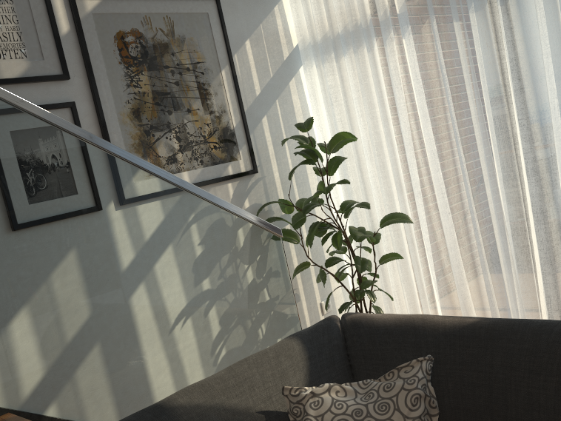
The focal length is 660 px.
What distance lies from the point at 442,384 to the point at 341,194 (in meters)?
2.40

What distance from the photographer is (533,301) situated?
10.5ft

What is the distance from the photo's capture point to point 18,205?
166 cm

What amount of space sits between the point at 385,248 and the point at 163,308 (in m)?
2.08

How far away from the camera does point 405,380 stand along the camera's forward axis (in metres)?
1.62

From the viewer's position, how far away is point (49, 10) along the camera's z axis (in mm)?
2967

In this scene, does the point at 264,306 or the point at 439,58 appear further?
the point at 439,58

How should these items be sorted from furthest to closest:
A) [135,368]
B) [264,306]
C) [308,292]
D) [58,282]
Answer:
[308,292] > [264,306] > [135,368] > [58,282]

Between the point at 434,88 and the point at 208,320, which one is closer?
the point at 208,320

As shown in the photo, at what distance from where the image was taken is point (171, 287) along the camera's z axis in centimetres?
194

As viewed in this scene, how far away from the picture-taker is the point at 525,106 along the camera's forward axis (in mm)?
2985

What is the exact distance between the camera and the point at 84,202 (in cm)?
178

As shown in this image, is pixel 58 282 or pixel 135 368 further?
pixel 135 368

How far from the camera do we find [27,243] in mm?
1671

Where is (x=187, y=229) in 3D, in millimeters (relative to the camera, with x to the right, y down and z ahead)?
(-278, 58, 1990)

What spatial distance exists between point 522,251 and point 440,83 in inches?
38.3

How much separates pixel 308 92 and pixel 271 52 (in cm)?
32

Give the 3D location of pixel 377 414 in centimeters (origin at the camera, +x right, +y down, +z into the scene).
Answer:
(24, 50, 159)

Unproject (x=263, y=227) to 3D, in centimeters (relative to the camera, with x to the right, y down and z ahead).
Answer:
(-6, 6, 218)

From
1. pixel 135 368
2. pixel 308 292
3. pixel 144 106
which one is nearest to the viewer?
pixel 135 368

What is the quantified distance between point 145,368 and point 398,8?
2.32m

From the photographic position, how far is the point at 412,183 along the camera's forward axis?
3.53 metres

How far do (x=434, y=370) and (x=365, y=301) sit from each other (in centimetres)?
228
